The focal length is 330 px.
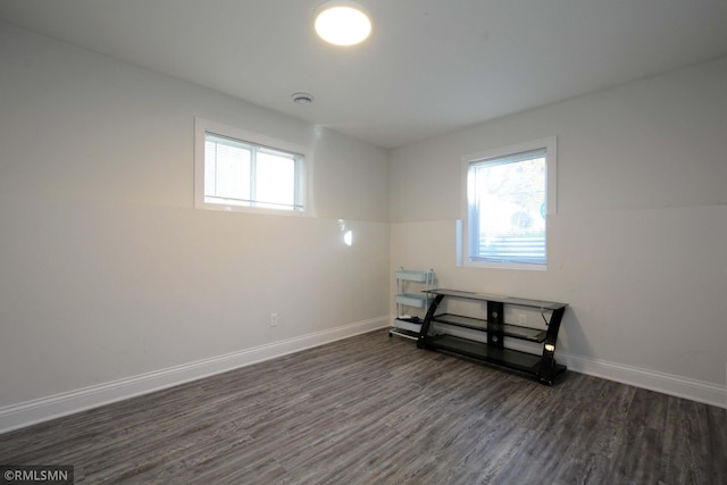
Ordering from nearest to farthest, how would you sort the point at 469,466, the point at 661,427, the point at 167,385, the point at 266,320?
the point at 469,466
the point at 661,427
the point at 167,385
the point at 266,320

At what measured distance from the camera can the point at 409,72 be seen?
8.76 feet

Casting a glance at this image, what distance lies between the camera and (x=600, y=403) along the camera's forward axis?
2.44 meters

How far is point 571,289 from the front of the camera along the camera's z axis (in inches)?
122

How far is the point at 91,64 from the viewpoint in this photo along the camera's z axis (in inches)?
94.5

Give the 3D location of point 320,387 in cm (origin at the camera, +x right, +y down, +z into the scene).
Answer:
(-35, 120, 269)

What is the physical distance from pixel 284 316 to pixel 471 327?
6.51 feet

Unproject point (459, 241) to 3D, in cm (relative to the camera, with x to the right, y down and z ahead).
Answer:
(117, -1, 397)

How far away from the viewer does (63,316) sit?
225 cm

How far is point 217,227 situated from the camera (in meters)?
2.99

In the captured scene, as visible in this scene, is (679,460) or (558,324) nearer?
(679,460)

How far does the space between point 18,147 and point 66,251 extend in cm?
72

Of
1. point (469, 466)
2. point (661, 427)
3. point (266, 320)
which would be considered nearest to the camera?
point (469, 466)

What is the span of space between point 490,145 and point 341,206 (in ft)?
6.17

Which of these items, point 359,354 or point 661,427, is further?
point 359,354

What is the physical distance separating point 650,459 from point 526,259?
1.96 m

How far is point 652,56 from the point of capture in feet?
7.97

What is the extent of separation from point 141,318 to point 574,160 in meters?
4.05

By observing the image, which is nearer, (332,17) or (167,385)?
(332,17)

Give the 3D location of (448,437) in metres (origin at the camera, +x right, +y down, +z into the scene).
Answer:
(0.52, 1.21, 2.02)

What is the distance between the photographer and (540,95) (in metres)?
3.07

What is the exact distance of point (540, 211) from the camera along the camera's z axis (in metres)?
3.38

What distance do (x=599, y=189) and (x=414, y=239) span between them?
213 cm
